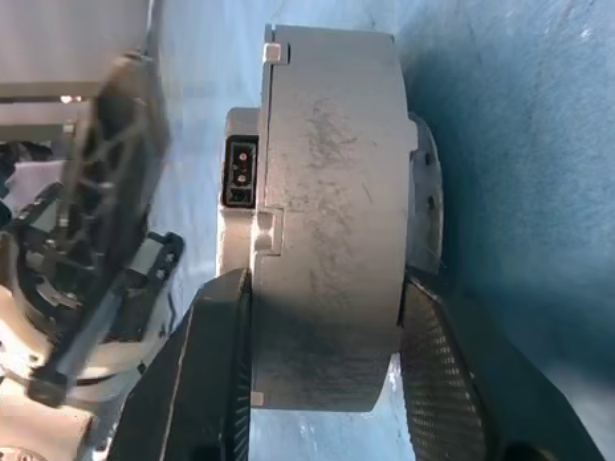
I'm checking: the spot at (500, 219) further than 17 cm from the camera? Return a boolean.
false
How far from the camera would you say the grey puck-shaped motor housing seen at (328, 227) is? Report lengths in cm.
8.8 cm
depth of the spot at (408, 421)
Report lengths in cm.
8.8 cm
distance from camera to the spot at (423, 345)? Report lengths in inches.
3.2 in
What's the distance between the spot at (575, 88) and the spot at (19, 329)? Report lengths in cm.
17.2 cm
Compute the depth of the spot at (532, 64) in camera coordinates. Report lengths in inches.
3.8 in
